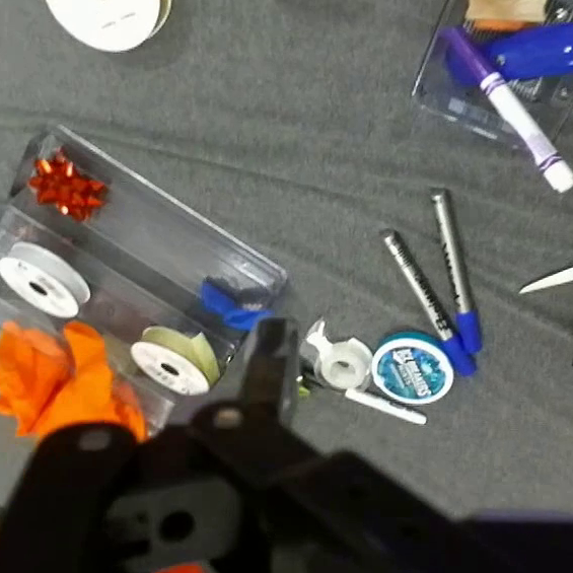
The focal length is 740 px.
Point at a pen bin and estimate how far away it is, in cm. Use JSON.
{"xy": [451, 99], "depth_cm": 58.2}
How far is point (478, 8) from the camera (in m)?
0.492
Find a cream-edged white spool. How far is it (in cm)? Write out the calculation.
Pixel: (42, 277)
Edge pixels: (10, 251), (78, 309)
Apparent size = √((78 − 10)² + (309 − 251)²) = 89 px
Actual size ≈ 8.6 cm
Distance = focal length × actual size / apparent size = 740 × 8.6 / 89 = 71.5 cm
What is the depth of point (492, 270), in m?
0.658
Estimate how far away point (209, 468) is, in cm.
11.1
